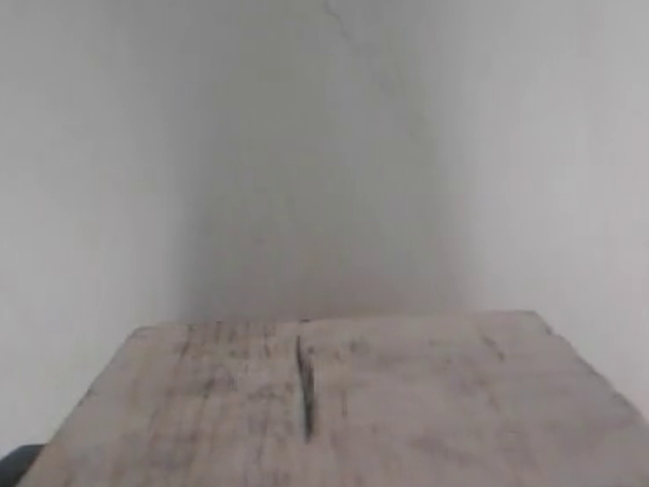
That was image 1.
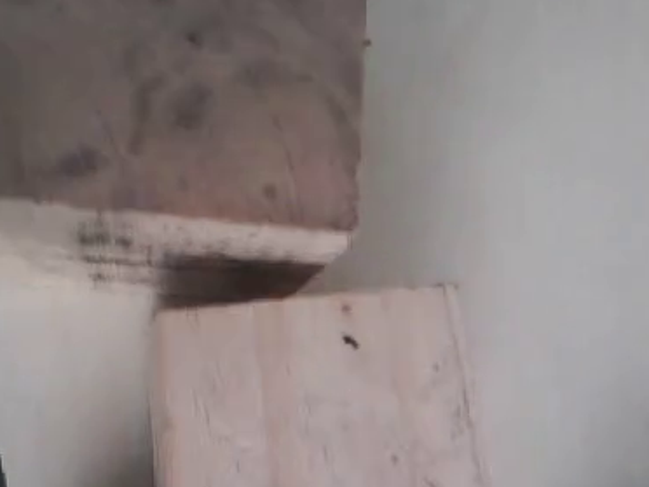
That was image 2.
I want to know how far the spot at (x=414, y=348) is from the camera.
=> ~15.7 cm
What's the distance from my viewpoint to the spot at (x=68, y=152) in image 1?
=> ~21.3 cm
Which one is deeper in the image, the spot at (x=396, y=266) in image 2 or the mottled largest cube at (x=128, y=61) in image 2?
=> the spot at (x=396, y=266) in image 2
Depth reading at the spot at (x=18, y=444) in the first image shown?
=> ~19.3 cm
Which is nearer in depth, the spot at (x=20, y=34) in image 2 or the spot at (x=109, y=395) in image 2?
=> the spot at (x=20, y=34) in image 2
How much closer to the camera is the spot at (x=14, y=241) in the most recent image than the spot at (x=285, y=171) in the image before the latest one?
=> 5.3 cm
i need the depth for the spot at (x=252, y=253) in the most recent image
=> ~16.3 cm
